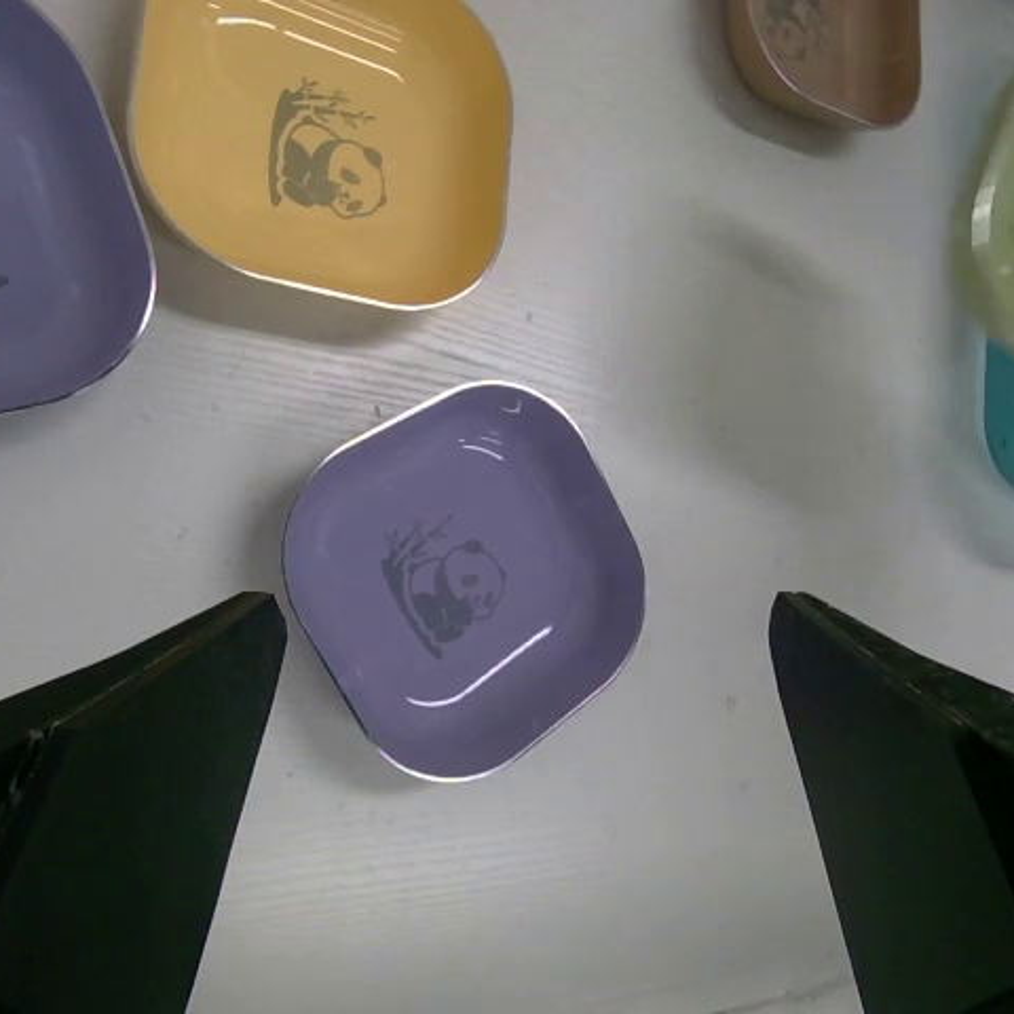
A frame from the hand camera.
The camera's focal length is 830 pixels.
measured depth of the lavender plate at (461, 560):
35.6 centimeters
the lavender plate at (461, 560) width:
13.7 centimeters
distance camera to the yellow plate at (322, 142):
33.5 centimeters
